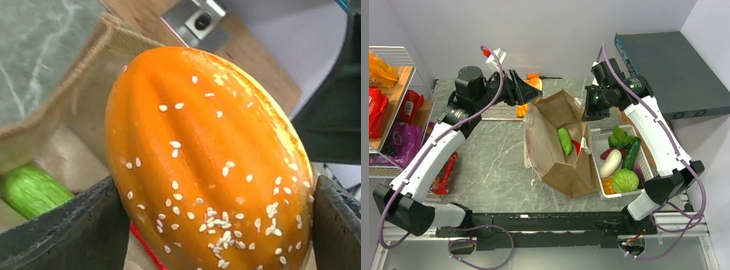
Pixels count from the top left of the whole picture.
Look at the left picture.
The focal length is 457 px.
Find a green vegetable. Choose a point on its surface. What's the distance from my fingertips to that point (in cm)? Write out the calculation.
Where the fingertips would meet: at (221, 181), depth ≈ 14.9 cm
Green vegetable: at (35, 189), depth ≈ 42.8 cm
Forward = object depth - fingertip depth = 42.8 - 14.9 = 27.9 cm
Right of the fingertips ≈ -18.7 cm
Down from the fingertips ≈ 4.0 cm
Total distance = sqrt(forward^2 + right^2 + down^2) = sqrt(27.9^2 + (-18.7)^2 + 4.0^2) = 33.8 cm
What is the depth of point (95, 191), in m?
0.122
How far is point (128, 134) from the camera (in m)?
0.118
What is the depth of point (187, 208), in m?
0.114
